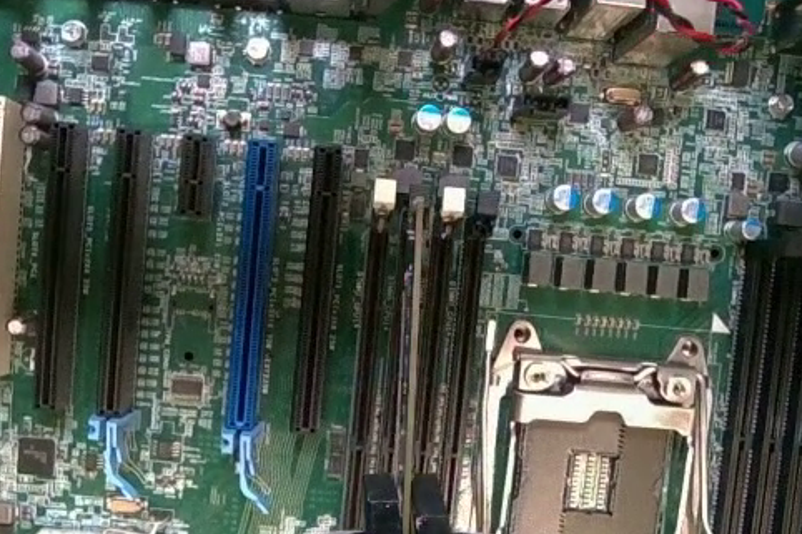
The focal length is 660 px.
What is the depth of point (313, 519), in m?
0.216
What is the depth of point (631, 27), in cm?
19.4
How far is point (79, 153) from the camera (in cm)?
20.3
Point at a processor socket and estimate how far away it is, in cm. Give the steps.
Position in the image: (599, 458)
Edge pixels: (489, 441), (694, 457)
Size in pixels = √((694 - 489)² + (457 - 441)²) = 206 px
True size ≈ 6.7 cm
Depth = focal length × true size / size in pixels = 660 × 6.7 / 206 = 21.5 cm
